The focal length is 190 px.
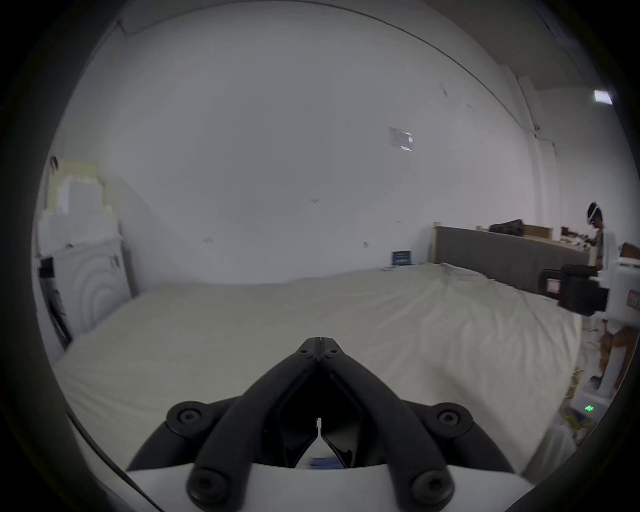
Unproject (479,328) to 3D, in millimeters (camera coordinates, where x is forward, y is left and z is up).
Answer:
(479, -562, -255)

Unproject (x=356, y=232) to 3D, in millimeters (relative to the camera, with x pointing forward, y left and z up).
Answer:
(1209, -236, 155)

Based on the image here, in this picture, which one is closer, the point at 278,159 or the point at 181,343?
the point at 181,343

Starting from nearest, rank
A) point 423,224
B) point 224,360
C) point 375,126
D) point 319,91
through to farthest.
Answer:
point 224,360 < point 319,91 < point 375,126 < point 423,224

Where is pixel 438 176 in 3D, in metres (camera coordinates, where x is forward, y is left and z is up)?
(1.313, -0.998, 0.684)

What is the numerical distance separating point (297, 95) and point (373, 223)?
1010 mm

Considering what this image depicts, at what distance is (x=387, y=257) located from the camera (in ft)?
4.294

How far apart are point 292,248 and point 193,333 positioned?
73.4 cm

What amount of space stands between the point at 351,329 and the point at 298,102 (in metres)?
1.287

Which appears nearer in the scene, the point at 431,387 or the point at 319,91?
the point at 431,387

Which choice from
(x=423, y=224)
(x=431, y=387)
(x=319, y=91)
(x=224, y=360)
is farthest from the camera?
(x=423, y=224)

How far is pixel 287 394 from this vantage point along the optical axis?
6.0 cm

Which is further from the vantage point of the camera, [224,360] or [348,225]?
[348,225]

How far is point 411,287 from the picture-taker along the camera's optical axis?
87.4 centimetres

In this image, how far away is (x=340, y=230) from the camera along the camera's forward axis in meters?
1.179

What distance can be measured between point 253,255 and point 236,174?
485mm

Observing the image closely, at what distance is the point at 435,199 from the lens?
1.344 metres

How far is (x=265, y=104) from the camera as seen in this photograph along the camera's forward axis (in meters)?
0.886

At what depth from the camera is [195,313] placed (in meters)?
0.632

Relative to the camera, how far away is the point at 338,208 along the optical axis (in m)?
1.147

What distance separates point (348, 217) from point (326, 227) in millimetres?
160

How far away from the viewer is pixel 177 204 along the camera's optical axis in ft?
2.900

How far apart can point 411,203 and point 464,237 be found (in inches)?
18.43
